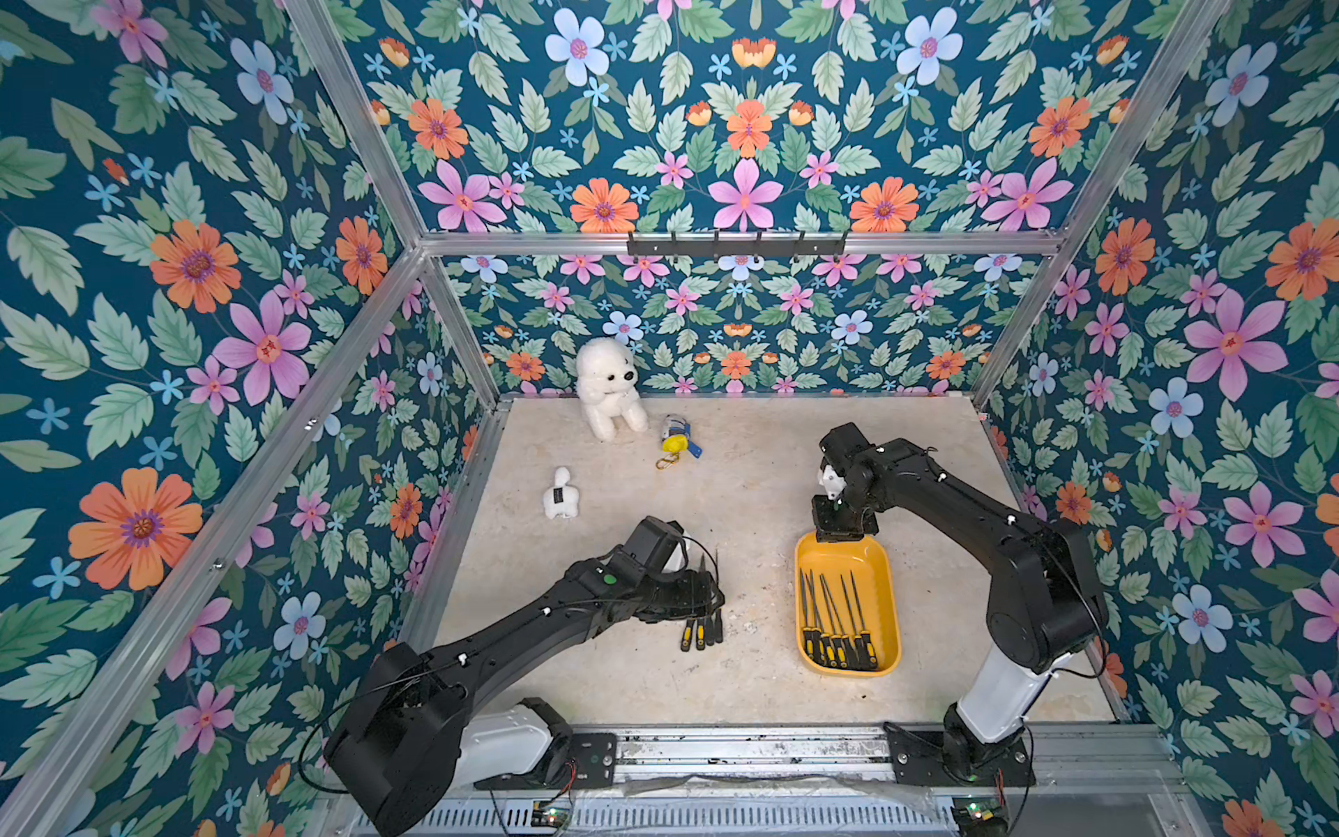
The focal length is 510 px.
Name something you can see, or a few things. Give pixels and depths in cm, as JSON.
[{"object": "white plush seal toy", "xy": [607, 374], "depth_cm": 103.1}, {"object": "yellow blue small toy", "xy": [674, 434], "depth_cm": 109.6}]
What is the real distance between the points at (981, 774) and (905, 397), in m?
0.808
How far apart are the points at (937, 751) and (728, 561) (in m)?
0.432
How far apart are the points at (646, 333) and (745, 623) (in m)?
0.644
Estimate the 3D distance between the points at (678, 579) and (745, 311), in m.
0.600
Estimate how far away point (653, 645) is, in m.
0.868
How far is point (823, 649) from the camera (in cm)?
84.3
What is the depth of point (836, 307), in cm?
108.8
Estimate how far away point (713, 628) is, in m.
0.872
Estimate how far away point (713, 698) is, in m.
0.814
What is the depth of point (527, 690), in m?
0.826
